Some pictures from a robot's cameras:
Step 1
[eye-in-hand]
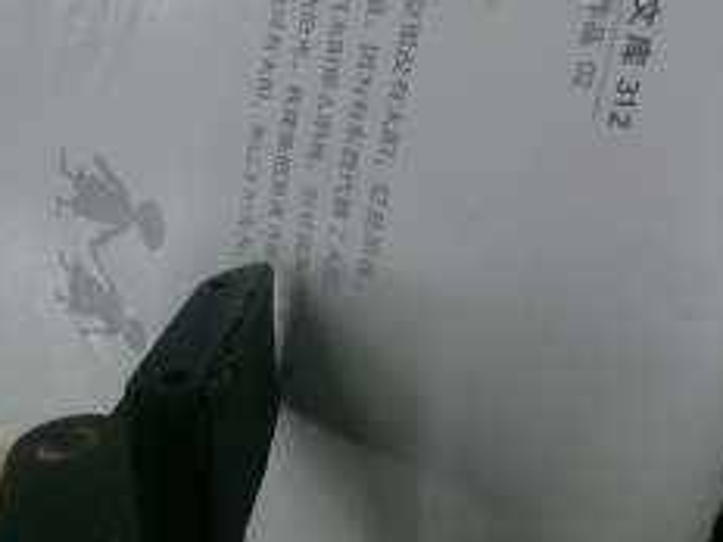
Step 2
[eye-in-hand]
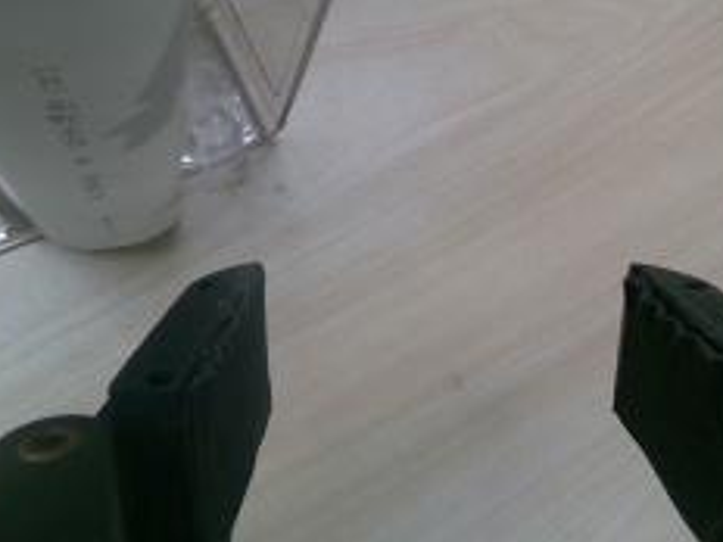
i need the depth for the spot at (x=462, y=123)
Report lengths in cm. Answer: 23.6 centimeters.
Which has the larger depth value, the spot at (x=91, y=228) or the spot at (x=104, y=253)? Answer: The spot at (x=104, y=253).
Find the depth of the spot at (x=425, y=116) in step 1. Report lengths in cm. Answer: 8.6 centimeters.
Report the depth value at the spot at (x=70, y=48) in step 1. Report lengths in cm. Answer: 14.5 centimeters.
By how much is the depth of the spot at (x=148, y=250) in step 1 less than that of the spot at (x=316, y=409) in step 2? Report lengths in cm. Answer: 8.4 centimeters.
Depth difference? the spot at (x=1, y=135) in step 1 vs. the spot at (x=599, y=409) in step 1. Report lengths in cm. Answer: 9.2 centimeters.
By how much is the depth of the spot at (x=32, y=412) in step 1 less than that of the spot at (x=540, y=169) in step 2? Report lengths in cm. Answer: 7.0 centimeters.
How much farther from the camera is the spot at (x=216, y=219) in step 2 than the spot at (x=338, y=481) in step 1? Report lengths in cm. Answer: 11.4 centimeters.
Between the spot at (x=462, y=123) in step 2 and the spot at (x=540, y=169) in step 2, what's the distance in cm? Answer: 3.3 centimeters.
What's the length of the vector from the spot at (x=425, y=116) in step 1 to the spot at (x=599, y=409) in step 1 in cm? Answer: 4.1 centimeters.
